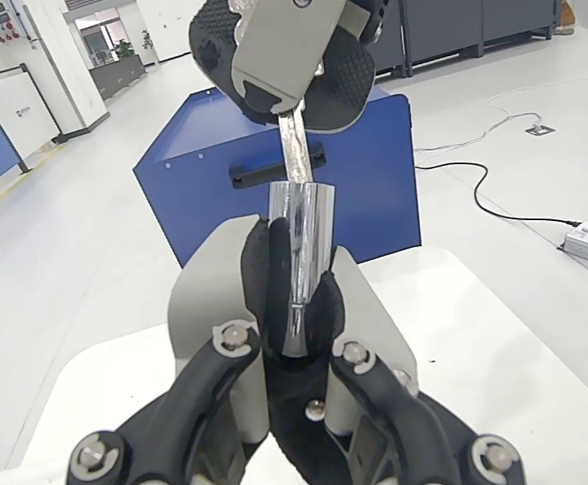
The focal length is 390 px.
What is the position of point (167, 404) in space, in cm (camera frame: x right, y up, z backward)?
(-2.5, -3.2, -7.6)

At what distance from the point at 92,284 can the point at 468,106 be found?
2823mm

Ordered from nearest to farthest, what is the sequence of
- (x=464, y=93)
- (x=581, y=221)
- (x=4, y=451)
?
1. (x=4, y=451)
2. (x=581, y=221)
3. (x=464, y=93)

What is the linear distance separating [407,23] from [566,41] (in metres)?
1.69

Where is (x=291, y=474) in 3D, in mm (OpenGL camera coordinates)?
(-2, -214, -348)

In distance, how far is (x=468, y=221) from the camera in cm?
171.8

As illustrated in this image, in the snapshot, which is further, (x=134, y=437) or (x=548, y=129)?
(x=548, y=129)

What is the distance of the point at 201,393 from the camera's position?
78mm

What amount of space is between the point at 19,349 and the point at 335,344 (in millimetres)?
2064

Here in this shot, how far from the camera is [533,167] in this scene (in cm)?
195.4

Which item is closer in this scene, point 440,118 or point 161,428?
point 161,428

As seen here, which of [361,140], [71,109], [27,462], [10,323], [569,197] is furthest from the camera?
[71,109]

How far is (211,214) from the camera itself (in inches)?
23.69

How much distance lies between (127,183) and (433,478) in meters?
3.63

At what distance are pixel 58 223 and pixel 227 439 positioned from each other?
11.168 feet

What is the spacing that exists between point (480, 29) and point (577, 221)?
307.9cm

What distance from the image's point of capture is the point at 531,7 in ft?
12.20

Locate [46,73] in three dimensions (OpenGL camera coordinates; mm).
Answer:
(-3418, 2338, -5322)

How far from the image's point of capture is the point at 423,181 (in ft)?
7.00

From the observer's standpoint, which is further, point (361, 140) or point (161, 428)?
point (361, 140)

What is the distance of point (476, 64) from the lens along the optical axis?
12.550 ft

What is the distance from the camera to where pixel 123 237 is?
242.5cm

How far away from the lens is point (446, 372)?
400mm
